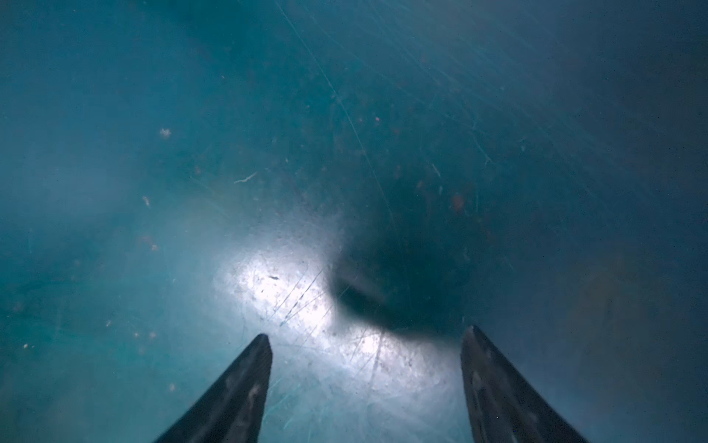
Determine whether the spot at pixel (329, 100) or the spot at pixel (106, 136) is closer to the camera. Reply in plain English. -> That's the spot at pixel (329, 100).
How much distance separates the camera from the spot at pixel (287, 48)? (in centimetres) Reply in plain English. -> Roughly 12.8 centimeters from the viewpoint.
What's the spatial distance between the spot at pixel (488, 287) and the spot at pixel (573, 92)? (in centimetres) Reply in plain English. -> approx 8.7 centimeters
